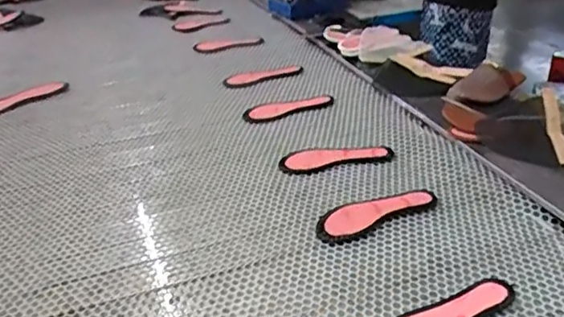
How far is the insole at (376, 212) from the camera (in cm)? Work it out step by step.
Edges: (316, 230), (436, 199)
True size ≈ 21.5 cm
Size in pixels = √((436 - 316)² + (230 - 199)²) = 124 px
Focal length ≈ 560 px
Distance from the camera = focal length · true size / size in pixels = 560 · 21.5 / 124 = 97.1 cm
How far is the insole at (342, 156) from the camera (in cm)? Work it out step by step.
Edges: (278, 167), (389, 148)
True size ≈ 22.6 cm
Size in pixels = √((389 - 278)² + (167 - 148)²) = 113 px
Distance from the camera = focal length · true size / size in pixels = 560 · 22.6 / 113 = 112.0 cm
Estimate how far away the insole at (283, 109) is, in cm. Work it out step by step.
Edges: (243, 116), (333, 102)
True size ≈ 21.2 cm
Size in pixels = √((333 - 243)² + (116 - 102)²) = 91 px
Distance from the camera = focal length · true size / size in pixels = 560 · 21.2 / 91 = 130.5 cm
